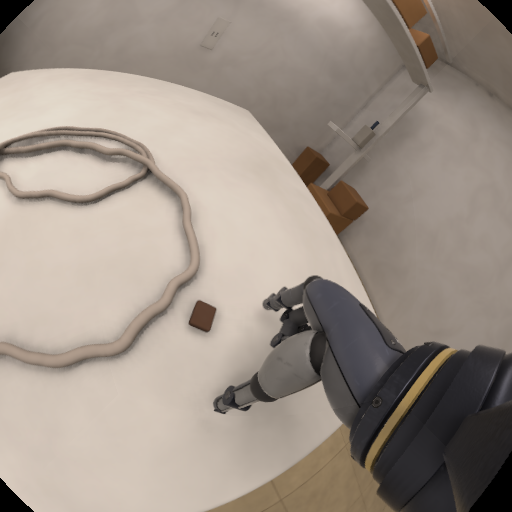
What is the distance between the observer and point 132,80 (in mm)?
477

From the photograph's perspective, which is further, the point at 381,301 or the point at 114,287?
the point at 381,301

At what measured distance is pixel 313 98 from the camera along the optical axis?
1.790 metres

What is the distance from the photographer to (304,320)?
0.161 meters

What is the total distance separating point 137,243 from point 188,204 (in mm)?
93

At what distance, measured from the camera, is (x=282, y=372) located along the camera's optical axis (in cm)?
9.0

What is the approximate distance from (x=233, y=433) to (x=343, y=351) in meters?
0.169

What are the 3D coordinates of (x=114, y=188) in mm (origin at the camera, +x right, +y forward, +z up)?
(-192, 220, 92)

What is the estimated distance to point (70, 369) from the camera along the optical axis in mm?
104

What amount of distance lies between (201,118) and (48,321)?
2.088ft

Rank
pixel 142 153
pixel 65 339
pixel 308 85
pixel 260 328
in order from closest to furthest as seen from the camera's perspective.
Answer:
pixel 65 339 → pixel 260 328 → pixel 142 153 → pixel 308 85

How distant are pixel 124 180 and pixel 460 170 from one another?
250.4 cm

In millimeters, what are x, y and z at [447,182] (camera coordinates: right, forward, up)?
(1908, 1298, 733)

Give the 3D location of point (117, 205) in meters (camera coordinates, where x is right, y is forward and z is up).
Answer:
(-0.182, 0.219, 0.066)

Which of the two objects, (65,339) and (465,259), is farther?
(465,259)

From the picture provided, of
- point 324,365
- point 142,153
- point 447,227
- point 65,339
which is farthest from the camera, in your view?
point 447,227

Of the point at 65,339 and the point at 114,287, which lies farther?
the point at 114,287

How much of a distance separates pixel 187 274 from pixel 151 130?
36.1 cm

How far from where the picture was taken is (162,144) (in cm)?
34.1

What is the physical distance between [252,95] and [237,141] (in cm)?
169.7

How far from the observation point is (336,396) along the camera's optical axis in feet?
0.204

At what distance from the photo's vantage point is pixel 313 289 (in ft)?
0.398

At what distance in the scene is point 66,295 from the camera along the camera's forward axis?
13.4cm
